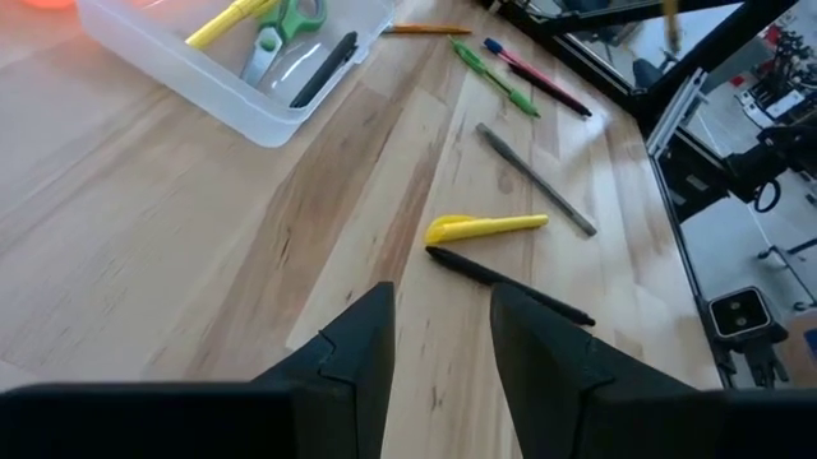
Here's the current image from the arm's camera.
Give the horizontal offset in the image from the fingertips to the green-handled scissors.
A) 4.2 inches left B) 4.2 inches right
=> A)
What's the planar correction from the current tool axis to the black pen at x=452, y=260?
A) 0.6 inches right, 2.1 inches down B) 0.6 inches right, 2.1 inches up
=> A)
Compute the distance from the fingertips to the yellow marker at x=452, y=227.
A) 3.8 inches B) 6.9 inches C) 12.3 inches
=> B)
